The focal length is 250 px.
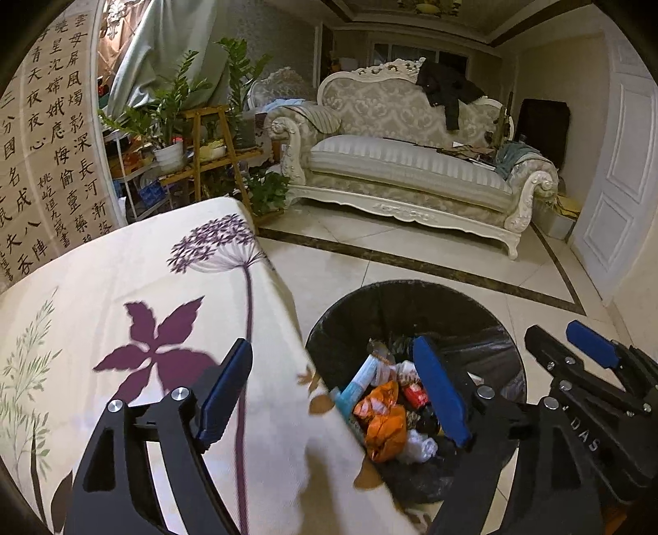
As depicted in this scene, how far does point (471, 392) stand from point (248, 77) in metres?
1.54

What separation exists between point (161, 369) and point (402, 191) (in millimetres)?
1469

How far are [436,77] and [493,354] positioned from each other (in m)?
2.04

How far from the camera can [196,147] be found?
0.92 m

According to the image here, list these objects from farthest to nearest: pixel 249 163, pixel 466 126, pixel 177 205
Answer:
pixel 249 163
pixel 466 126
pixel 177 205

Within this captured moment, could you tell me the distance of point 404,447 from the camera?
0.22 meters

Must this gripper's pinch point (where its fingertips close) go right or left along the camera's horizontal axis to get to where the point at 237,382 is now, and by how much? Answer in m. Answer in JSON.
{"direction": "left", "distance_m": 0.038}

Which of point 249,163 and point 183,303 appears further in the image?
point 249,163

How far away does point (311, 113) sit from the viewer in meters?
1.39

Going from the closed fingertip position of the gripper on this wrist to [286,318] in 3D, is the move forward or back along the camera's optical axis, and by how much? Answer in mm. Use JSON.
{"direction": "forward", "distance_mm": 69}

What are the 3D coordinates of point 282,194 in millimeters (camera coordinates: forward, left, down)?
(1369, 281, -467)

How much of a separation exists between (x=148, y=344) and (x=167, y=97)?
1.18 metres

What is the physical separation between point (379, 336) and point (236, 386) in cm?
32.5

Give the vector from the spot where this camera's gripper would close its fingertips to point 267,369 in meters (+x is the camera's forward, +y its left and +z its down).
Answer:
(0.033, 0.045, 0.030)

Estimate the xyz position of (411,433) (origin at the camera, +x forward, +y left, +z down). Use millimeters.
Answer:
(232, -89, 175)

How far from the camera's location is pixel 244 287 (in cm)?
22.3

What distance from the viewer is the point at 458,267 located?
4.235ft

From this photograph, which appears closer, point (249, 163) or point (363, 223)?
point (363, 223)

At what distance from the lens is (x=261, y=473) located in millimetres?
108

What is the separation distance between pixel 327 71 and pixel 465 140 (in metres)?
3.74

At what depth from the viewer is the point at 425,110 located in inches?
60.11

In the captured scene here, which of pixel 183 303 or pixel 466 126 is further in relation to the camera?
pixel 466 126

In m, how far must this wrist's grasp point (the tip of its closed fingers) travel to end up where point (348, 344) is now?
0.19

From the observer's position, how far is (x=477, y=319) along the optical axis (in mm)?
313

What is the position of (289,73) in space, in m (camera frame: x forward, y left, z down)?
(2.775, 0.621, -2.982)

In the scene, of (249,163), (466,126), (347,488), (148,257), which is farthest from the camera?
(249,163)

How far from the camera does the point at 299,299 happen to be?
3.534ft
